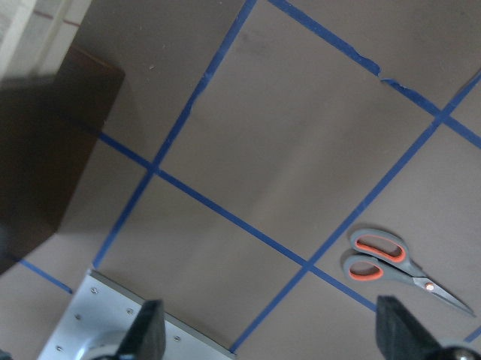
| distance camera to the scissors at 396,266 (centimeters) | 44.2 |
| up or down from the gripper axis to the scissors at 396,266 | down |
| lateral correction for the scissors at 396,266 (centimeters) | 18.1 to the right |
